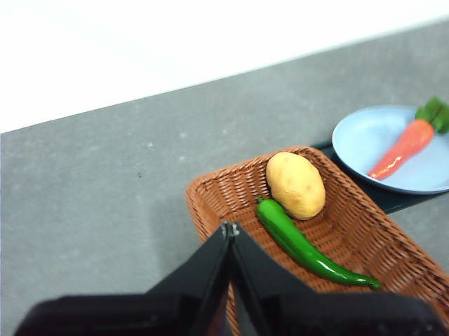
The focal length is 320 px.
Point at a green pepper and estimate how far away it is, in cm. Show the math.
Pixel: (275, 220)
Edges: (256, 208), (355, 285)
Size in pixels = √((355 - 256)² + (285 - 208)²) = 125 px
Real size ≈ 13.8 cm
Distance = focal length × real size / size in pixels = 320 × 13.8 / 125 = 35.3 cm
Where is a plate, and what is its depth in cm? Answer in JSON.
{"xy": [363, 136], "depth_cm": 54.1}
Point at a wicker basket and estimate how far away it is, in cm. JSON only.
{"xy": [351, 231], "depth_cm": 37.4}
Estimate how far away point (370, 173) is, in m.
0.46
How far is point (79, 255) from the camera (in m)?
0.43
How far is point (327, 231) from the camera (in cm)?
40.0
